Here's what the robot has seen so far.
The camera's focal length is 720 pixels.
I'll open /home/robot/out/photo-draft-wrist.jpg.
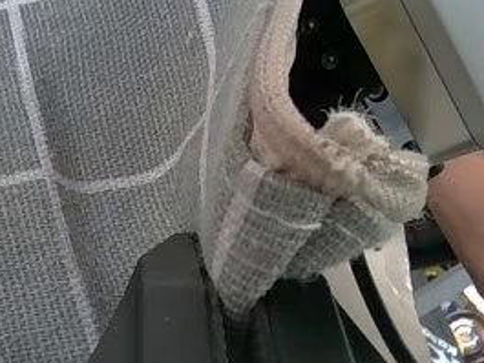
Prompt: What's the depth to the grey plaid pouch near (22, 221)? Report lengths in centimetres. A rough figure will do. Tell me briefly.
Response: Its depth is about 11 cm.

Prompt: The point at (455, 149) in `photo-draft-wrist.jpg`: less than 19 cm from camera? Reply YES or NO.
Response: YES

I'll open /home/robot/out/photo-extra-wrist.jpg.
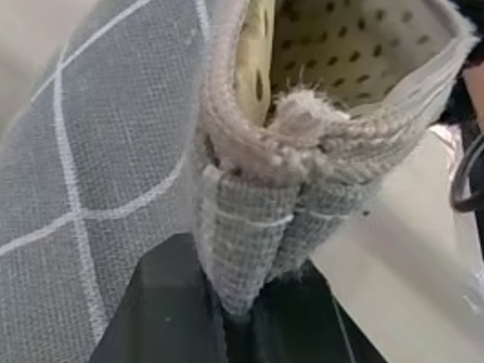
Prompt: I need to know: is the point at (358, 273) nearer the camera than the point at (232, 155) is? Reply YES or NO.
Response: NO

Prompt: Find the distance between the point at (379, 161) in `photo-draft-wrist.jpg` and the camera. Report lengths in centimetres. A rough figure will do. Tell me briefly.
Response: About 7 cm.

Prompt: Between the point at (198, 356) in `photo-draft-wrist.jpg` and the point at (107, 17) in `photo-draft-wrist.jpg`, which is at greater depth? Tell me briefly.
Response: My answer is the point at (107, 17) in `photo-draft-wrist.jpg`.

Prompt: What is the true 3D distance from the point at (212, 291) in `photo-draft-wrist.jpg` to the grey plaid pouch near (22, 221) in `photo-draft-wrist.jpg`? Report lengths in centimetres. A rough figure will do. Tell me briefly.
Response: I get 5 cm.

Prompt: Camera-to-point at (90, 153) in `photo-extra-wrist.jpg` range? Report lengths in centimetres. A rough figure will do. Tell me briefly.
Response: Looks like 13 cm.

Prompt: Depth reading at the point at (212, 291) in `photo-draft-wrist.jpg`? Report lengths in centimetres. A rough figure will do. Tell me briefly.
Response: It's about 7 cm away.

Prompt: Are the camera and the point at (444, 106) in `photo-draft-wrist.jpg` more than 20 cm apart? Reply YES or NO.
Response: NO

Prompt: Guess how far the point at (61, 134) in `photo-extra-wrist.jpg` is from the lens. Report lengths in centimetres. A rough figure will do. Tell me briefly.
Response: Around 13 cm.

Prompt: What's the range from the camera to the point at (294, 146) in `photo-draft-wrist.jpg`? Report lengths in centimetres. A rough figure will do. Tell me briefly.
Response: 7 cm, roughly.

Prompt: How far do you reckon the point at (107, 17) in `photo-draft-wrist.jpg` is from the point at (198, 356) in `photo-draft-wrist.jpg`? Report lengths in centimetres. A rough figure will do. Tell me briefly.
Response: 9 cm or so.

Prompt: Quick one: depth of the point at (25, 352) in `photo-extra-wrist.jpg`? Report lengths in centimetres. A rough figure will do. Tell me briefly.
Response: I'd estimate 11 cm.

